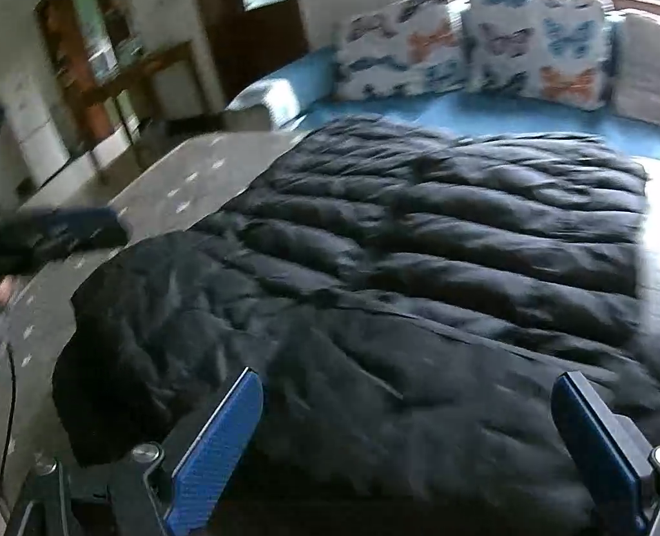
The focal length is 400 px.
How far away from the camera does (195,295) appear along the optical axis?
285 mm

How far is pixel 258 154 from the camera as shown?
603mm

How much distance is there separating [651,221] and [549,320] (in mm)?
189

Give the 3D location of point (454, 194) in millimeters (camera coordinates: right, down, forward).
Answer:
(103, -62, 316)

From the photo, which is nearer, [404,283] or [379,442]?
[379,442]

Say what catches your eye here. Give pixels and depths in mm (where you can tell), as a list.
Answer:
- black quilted coat (403, 267): 284 mm
- blue sheet (532, 115)

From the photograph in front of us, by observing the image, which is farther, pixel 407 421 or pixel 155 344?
pixel 155 344

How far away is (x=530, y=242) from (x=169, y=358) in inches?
10.26

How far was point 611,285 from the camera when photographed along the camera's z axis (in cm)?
21.2

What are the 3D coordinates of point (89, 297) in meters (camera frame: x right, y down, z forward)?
(-0.208, 0.026, 0.297)

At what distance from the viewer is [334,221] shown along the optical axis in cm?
34.2

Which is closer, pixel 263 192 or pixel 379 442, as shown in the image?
pixel 379 442

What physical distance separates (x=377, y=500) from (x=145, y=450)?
11.1 centimetres

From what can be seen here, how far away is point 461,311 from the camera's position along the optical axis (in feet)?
0.809

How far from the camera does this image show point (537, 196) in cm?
29.4

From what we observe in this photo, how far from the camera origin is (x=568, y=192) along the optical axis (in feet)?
0.950

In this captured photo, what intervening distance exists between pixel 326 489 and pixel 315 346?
8.4cm

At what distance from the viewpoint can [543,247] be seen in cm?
25.4
